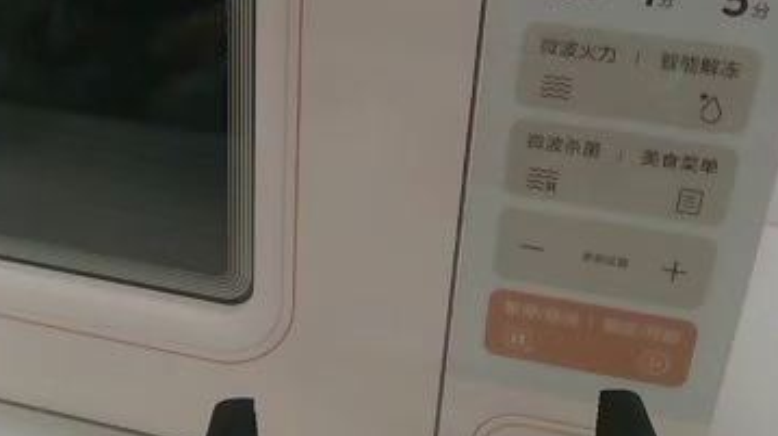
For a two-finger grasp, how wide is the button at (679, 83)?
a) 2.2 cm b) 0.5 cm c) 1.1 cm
a)
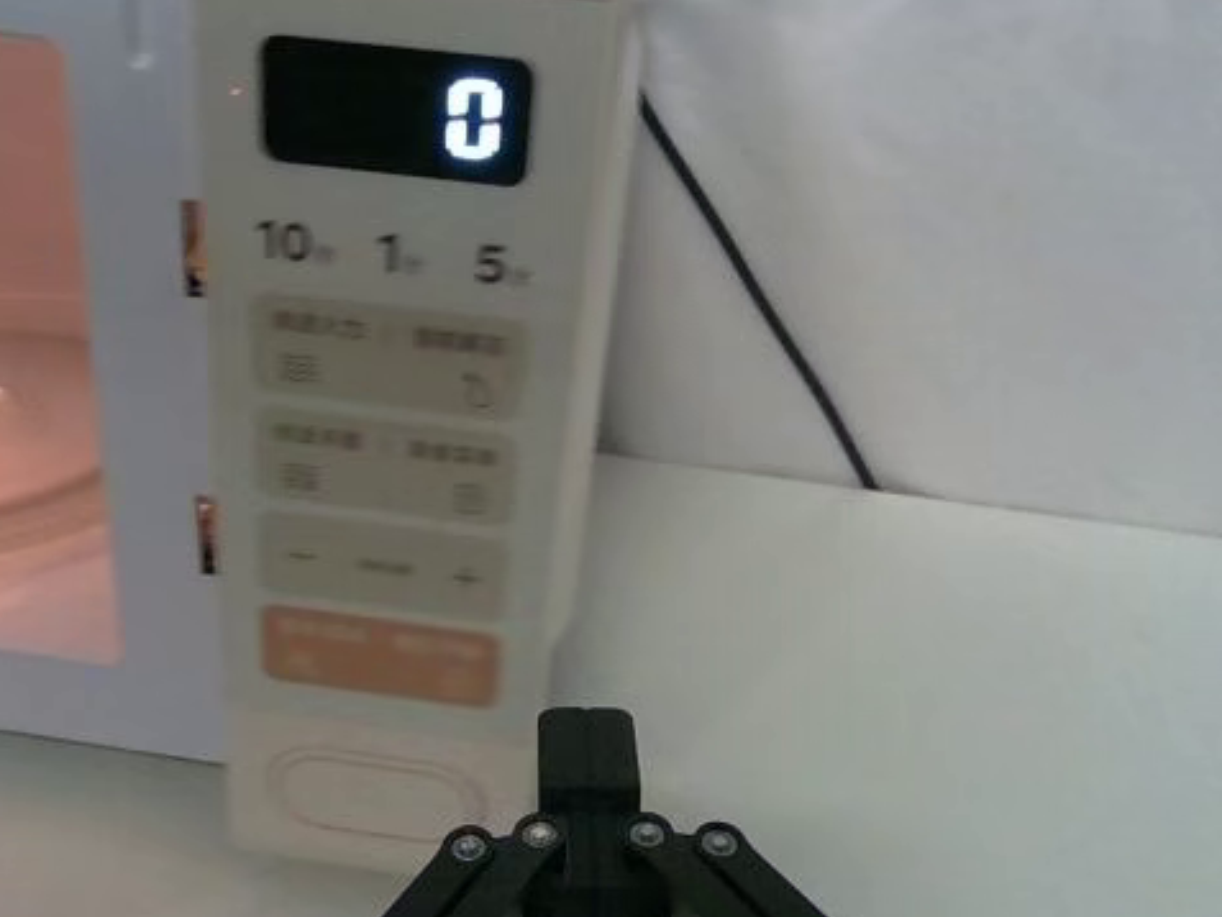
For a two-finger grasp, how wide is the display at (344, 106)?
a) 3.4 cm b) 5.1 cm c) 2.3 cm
c)
